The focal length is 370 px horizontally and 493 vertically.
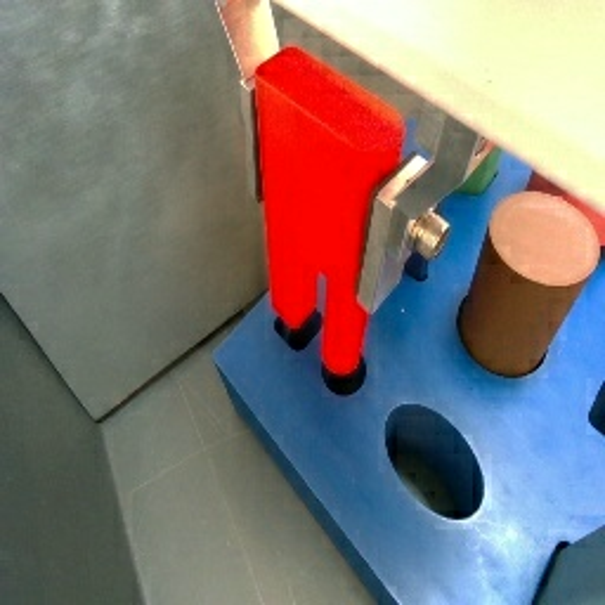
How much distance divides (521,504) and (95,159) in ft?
0.881

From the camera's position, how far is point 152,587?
19.8cm

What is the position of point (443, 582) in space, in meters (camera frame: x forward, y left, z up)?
(0.141, -0.057, -0.080)

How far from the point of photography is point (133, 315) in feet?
0.806

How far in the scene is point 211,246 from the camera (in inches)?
10.23

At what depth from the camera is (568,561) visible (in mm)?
130

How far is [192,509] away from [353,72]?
0.259 meters

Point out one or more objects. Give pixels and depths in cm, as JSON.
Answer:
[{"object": "red block", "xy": [320, 166], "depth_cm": 11.9}, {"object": "blue board", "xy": [280, 391], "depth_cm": 18.7}]

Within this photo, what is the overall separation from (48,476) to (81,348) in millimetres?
68

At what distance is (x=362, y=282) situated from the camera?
133 mm

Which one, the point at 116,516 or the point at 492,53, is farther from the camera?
the point at 116,516

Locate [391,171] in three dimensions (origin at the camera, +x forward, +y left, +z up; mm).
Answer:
(112, -29, 30)

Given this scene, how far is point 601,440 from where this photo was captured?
6.19 inches

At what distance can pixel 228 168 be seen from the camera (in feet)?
0.855

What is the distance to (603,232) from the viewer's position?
18.5 centimetres

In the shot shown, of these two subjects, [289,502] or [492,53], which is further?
[289,502]

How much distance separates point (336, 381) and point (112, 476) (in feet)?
0.495

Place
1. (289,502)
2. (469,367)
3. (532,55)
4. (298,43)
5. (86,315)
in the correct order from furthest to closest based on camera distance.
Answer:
(298,43), (86,315), (289,502), (469,367), (532,55)
